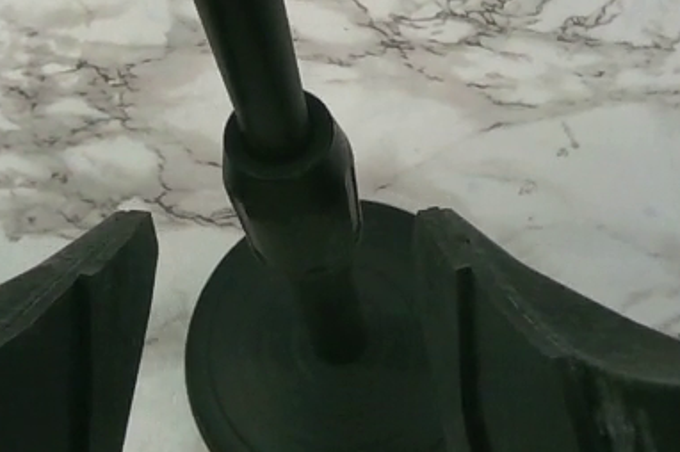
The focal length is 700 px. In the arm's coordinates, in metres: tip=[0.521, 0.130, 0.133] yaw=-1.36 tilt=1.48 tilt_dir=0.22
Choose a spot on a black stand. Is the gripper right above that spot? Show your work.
Black stand: at (305, 362)
Going straight down, the gripper lands at: (284, 227)
Error right in the picture: about -0.009 m (as if seen from straight overhead; perspective puts the point's pixel right of the landing spot)
Error up in the picture: about 0.001 m
Picture right, in the arm's axes = (cos(yaw), sin(yaw)) = (cos(-1.36), sin(-1.36)) = (0.209, -0.978)
Picture up, in the arm's axes = (-sin(yaw), cos(yaw)) = (0.978, 0.209)
Move = error right * picture right + error up * picture up = -0.009 * (0.209, -0.978) + 0.001 * (0.978, 0.209) = (-0.001, 0.009) m
New position = tip + move = (0.521, 0.130) + (-0.001, 0.009) = (0.520, 0.139) m
Distance to move = sqrt((-0.001)^2 + 0.009^2) = 0.009 m
Lined up (within 0.02 m)? 0.009 < 0.02, so yes
